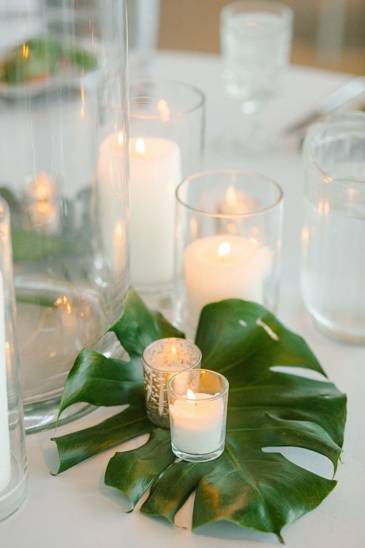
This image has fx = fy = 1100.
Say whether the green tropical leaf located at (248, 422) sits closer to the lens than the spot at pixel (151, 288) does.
yep
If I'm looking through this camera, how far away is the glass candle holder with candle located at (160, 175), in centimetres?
The glass candle holder with candle located at (160, 175) has a depth from the camera of 102.5 centimeters.
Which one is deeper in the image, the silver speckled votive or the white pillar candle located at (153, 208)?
Depth comparison of the white pillar candle located at (153, 208) and the silver speckled votive: the farther is the white pillar candle.
